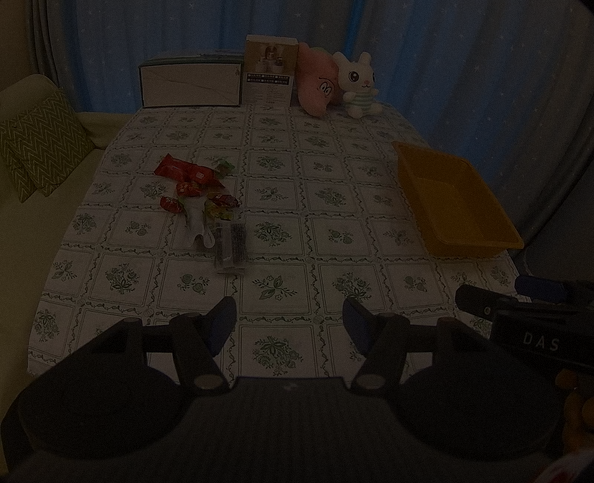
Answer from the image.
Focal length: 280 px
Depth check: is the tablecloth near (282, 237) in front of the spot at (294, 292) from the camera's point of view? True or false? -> False
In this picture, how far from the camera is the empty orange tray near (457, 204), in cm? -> ~52.4 cm
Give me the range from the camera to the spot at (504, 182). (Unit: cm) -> ~100.6 cm
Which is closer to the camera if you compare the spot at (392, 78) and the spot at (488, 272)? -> The spot at (488, 272)
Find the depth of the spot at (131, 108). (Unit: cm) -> ~107.7 cm
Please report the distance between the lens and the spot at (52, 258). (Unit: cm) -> ~66.0 cm
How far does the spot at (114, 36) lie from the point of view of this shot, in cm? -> ~79.7 cm
